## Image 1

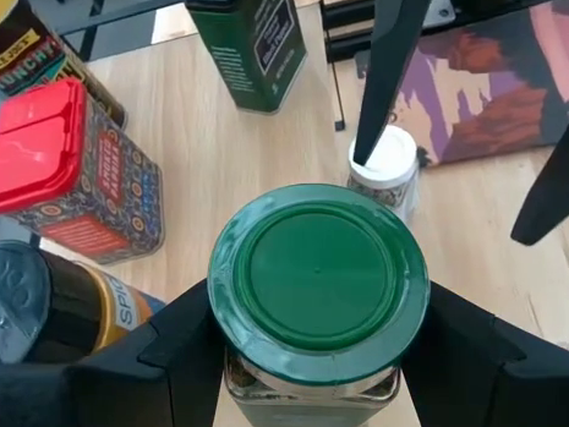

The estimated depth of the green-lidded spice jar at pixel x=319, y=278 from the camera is 7.7 cm.
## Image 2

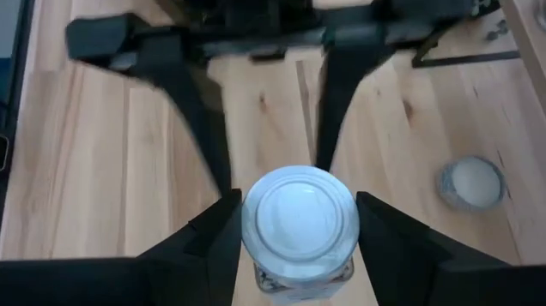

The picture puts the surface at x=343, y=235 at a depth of 9.6 cm.
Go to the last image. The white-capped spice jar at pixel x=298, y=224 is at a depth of 9.9 cm.
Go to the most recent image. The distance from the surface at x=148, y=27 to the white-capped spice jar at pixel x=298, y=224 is 11.3 cm.
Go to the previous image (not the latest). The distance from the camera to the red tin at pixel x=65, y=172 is 16.2 cm.
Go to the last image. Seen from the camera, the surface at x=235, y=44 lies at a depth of 14.1 cm.
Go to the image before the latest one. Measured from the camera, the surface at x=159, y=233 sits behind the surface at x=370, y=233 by 14.6 cm.
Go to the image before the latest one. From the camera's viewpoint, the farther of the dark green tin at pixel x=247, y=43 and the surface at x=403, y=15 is the dark green tin at pixel x=247, y=43.
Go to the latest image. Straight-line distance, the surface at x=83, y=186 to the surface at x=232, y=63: 23.8 cm.
